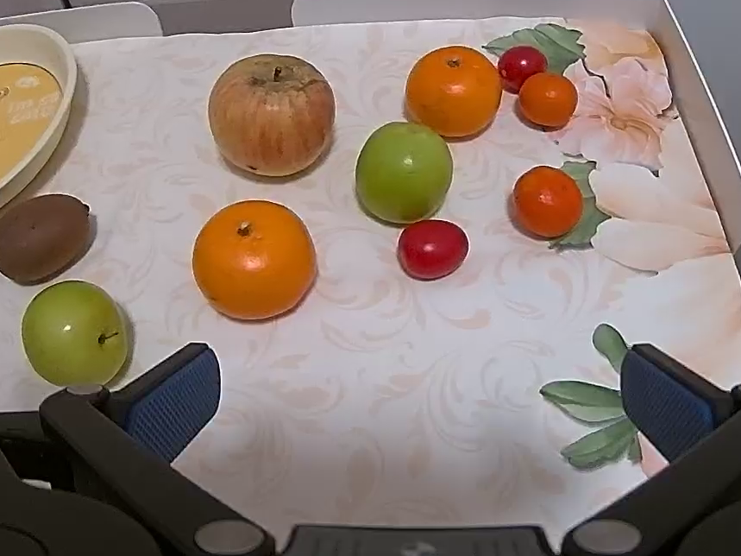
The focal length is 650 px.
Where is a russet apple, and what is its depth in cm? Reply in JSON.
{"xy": [271, 112], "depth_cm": 33.9}
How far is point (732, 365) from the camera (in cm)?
30.2
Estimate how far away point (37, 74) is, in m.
0.440
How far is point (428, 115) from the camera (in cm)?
38.8
